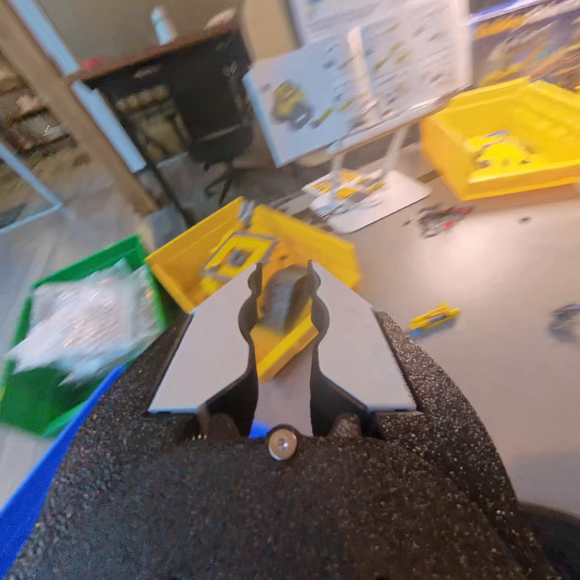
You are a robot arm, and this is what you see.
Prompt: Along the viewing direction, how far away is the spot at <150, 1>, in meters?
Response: Roughly 2.452 meters from the viewpoint.

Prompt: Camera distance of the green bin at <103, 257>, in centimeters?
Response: The depth is 48.4 centimeters.

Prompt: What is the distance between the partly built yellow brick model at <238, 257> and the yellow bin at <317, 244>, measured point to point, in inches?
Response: Around 4.8 inches, point to point.

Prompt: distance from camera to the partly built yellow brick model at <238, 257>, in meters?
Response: Roughly 0.340 meters from the viewpoint.

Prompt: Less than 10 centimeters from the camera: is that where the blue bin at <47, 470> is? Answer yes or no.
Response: No.

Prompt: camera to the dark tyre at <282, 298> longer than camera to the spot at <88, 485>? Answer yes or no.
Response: Yes.

